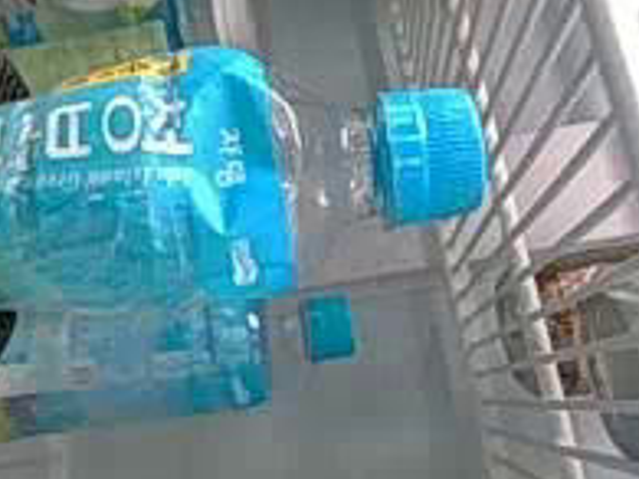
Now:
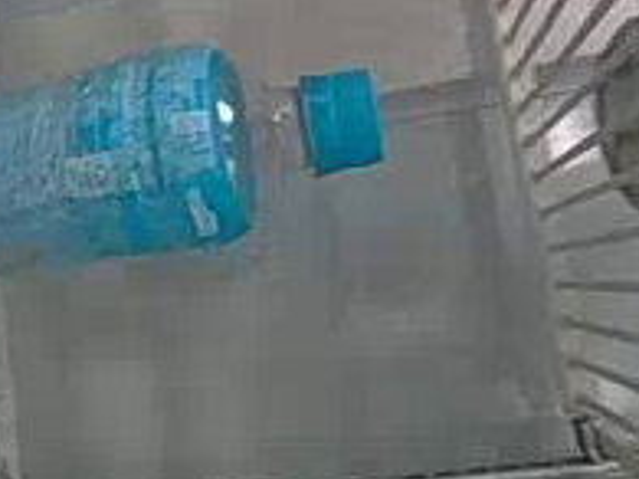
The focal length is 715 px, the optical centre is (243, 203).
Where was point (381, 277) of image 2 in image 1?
[359, 419]
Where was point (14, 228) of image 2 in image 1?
[116, 397]
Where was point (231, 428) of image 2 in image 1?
out of view
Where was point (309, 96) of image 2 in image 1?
[308, 312]
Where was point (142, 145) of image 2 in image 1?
[203, 348]
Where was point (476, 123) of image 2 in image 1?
[431, 300]
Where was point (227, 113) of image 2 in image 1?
[255, 322]
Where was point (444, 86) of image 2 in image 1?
[404, 275]
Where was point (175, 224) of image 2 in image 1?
[222, 397]
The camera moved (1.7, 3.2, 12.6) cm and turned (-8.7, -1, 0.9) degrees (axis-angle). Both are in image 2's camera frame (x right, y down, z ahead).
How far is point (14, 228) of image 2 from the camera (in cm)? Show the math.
In image 1: (116, 397)
Lens distortion: small
Corrected for the turn = (116, 397) rotated by (8.7, 1, -0.9) degrees = (134, 286)
Shift in x = 134 - 14 = 120 px
Pixels from centre = 134 - 243 = -109 px
Depth = (focal length × move right - pixels from centre × move ahead) / shift = (715 × 1.7 - (-109) × 12.6) / 120 = (1215.5 - (-1373.4)) / 120 = 2588.9 / 120 = 21.6 cm
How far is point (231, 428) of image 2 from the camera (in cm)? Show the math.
In image 1: out of view, so can't triangulate
Estimated depth ≈ 37.2 cm
